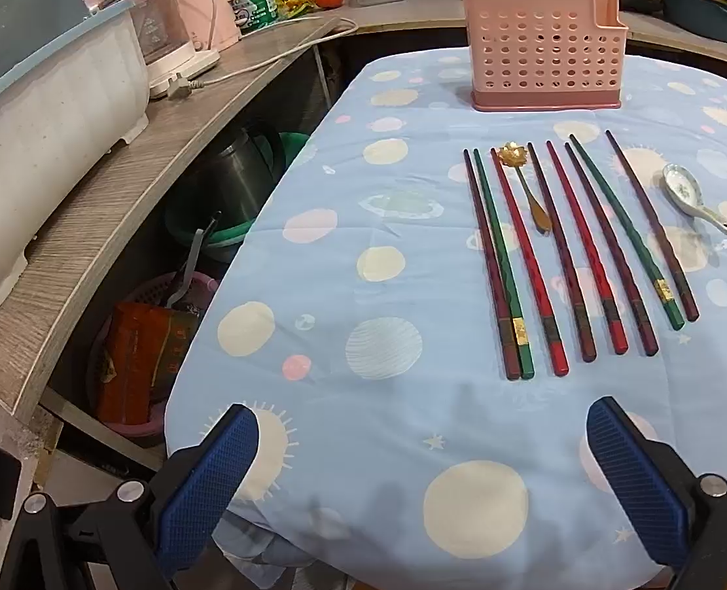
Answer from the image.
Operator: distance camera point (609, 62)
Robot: 33.7 centimetres
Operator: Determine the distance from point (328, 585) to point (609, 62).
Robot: 103.0 centimetres
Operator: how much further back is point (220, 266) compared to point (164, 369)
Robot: 19.7 centimetres
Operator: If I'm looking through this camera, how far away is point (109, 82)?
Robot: 35.2 centimetres
